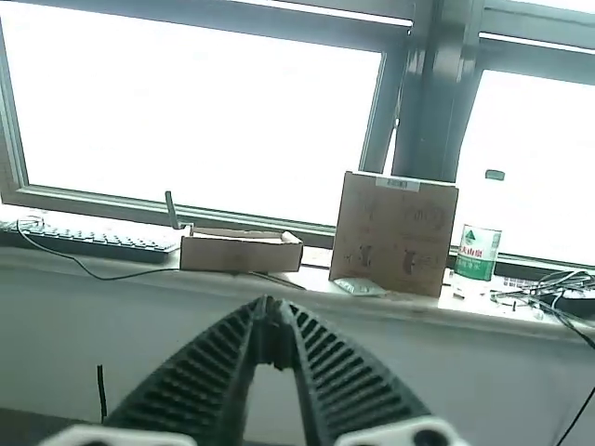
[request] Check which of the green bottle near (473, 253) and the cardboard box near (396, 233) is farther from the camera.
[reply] green bottle
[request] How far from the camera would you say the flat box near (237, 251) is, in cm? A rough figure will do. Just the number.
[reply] 64
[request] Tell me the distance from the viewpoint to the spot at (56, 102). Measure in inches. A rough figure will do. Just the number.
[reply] 35
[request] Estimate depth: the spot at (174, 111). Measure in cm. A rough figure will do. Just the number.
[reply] 90
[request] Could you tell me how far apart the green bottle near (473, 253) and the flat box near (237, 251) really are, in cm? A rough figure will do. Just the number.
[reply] 41
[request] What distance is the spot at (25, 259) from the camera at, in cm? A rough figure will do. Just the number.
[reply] 61
